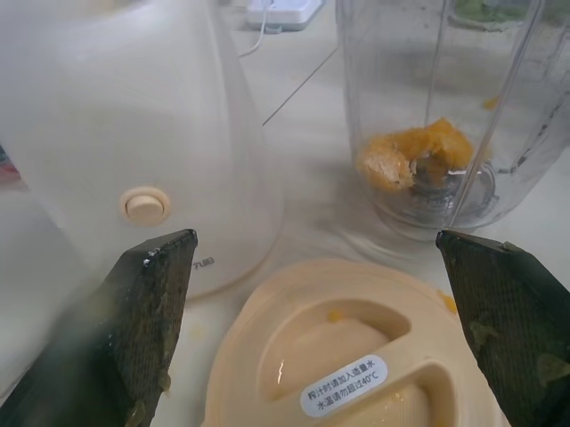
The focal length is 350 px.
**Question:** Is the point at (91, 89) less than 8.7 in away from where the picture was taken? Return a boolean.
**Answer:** True

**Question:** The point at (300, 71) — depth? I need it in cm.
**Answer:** 38.7 cm.

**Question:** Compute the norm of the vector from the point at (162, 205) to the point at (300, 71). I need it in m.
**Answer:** 0.287 m.

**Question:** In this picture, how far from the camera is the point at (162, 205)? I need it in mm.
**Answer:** 156 mm.

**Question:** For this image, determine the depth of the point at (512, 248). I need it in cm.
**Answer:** 7.5 cm.

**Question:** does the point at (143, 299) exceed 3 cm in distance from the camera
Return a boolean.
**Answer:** True

